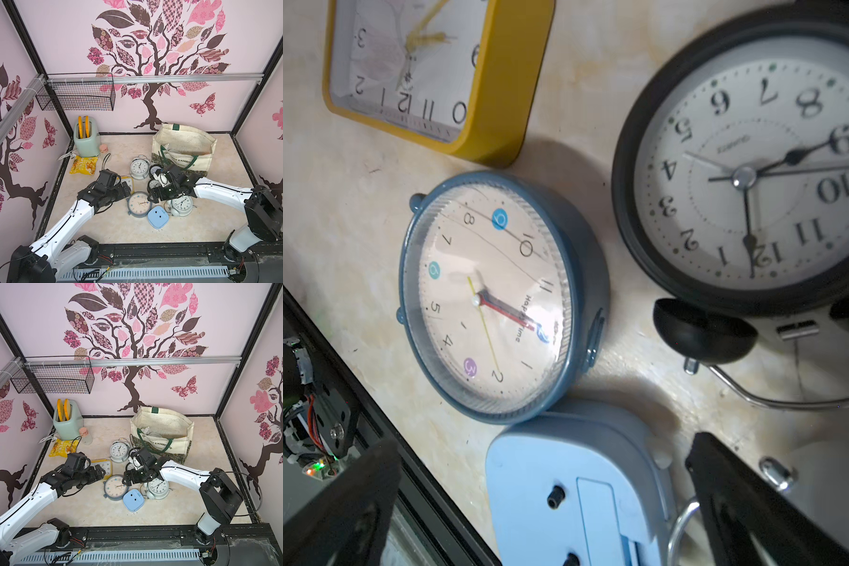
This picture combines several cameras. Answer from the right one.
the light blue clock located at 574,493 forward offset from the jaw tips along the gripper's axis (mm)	25
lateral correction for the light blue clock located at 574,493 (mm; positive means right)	+13
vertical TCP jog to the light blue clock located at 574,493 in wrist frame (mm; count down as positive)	+60
